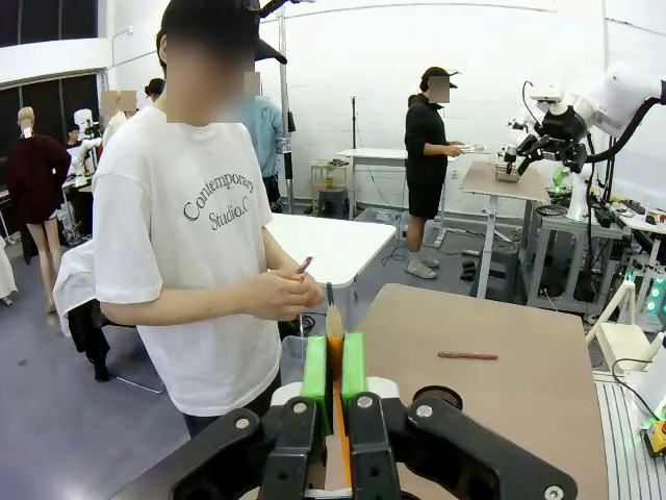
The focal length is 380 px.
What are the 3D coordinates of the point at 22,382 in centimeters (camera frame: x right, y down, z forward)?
(-213.6, 85.2, 184.9)

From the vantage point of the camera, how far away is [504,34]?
3.228 m

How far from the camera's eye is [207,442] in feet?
0.300

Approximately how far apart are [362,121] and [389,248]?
1680 millimetres

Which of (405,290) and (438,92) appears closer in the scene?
(405,290)

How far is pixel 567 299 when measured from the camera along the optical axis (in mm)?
2355

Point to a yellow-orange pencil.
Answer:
[335, 331]

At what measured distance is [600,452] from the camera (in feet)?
1.660

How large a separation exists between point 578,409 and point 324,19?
184.67 inches

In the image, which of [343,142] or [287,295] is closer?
[287,295]

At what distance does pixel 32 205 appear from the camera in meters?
2.231

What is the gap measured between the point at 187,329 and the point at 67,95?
665.3 cm

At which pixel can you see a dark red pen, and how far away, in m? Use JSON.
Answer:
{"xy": [466, 355], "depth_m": 0.808}

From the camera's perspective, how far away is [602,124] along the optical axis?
24.71 inches

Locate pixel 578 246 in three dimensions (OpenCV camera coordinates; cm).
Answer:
(165.6, -8.2, 218.9)

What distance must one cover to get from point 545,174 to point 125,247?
13.193ft

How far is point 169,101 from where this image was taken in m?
0.554

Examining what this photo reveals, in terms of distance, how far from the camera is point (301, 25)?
4.115 meters

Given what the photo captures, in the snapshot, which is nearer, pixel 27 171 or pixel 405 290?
pixel 405 290
